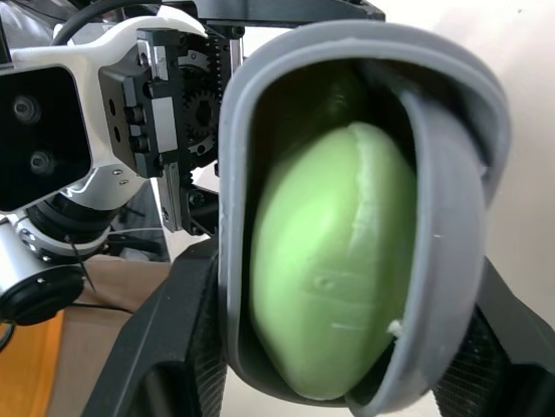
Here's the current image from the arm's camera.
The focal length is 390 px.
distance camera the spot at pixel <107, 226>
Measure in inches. 11.2 in from the camera.
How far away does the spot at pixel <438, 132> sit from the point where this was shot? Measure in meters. Roughly 0.055 m.
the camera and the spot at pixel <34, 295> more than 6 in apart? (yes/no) Yes.
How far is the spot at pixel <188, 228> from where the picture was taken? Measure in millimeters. Roughly 147 mm from the viewpoint.
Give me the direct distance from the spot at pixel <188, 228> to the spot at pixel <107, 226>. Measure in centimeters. It's about 16.5 cm.
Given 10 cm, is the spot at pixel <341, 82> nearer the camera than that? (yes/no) Yes.
